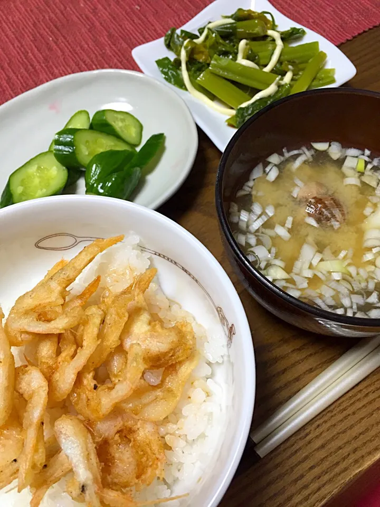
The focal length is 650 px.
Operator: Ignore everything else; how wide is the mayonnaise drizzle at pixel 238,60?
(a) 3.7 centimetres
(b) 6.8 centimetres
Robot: b
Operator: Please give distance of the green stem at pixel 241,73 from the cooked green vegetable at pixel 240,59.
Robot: 1.3 centimetres
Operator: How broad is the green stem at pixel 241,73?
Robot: 1.1 centimetres
